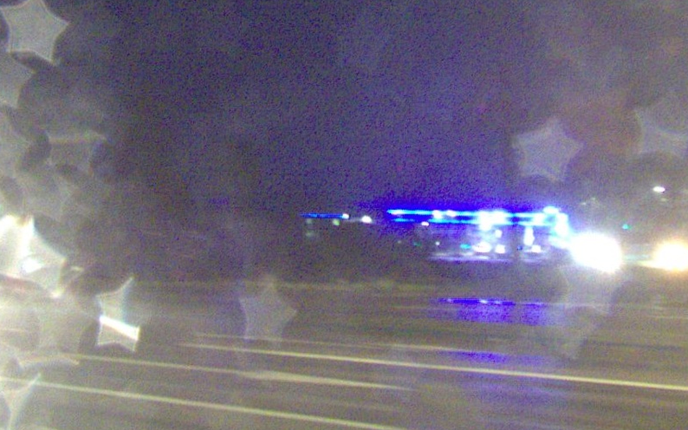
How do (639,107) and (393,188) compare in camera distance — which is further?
(393,188)

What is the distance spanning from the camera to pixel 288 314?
641 inches

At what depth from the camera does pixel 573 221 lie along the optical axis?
40.4 meters

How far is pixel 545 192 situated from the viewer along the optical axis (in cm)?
3331

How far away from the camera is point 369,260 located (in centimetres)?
3440

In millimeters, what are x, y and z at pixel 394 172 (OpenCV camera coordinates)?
(3805, -3203, 66975)

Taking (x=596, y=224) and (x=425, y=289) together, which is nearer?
(x=425, y=289)

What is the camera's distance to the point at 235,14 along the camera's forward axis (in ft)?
7.49

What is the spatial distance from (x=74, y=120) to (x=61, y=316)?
1402 inches

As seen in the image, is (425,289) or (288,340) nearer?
(288,340)

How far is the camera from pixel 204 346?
11.4 m

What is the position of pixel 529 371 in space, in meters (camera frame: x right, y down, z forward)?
(2.05, 1.68, 9.69)

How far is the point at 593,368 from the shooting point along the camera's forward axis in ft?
33.1

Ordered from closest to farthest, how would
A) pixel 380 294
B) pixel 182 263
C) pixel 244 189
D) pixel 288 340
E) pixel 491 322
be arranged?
1. pixel 288 340
2. pixel 491 322
3. pixel 380 294
4. pixel 182 263
5. pixel 244 189

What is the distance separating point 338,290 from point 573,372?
1966cm

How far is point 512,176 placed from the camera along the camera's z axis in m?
35.7

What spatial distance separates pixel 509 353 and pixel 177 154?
3812 centimetres

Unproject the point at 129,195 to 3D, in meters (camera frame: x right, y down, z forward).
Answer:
(-11.65, -1.05, 46.33)

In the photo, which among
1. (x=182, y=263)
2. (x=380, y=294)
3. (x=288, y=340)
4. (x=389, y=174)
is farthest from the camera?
(x=389, y=174)

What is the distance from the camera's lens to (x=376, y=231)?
1408 inches

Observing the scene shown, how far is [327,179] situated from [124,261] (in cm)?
949

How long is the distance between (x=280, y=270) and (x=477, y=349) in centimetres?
2193

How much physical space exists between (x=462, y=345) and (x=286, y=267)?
20697mm
